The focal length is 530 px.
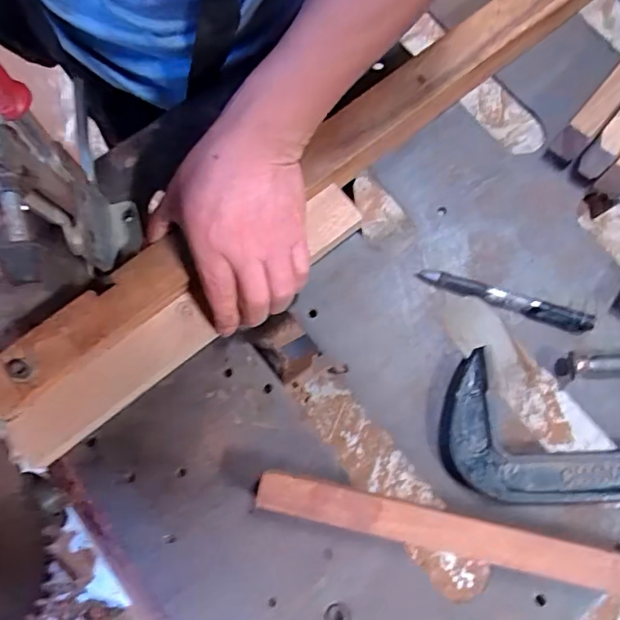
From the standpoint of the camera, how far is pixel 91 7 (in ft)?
1.26

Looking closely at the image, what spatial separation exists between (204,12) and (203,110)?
0.345 feet

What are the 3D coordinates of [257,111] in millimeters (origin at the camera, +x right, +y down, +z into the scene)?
(-35, -133, 353)

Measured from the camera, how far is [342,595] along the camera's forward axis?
0.37 meters

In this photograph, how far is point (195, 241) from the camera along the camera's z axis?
1.184 feet

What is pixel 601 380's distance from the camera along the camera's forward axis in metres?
0.42

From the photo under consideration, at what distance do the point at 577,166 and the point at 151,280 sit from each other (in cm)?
35.7

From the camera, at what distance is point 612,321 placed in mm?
410

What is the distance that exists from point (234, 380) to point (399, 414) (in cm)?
13.1

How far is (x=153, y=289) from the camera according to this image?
386 millimetres

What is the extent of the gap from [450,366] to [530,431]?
0.242 ft

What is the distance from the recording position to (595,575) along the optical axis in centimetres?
33.1

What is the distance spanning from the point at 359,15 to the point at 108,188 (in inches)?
9.68

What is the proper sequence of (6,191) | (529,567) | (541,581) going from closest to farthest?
1. (6,191)
2. (529,567)
3. (541,581)

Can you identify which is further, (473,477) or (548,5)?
(548,5)

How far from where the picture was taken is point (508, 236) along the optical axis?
43.4 centimetres

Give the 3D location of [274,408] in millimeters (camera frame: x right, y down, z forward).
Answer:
(-28, 77, 410)

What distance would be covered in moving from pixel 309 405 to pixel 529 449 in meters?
0.17

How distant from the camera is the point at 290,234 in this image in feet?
1.24

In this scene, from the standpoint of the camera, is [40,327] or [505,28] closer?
[40,327]

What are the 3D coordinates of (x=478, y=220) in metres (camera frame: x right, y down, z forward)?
(0.140, -0.075, 0.439)

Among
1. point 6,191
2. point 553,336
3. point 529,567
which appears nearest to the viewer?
point 6,191

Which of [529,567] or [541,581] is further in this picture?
[541,581]
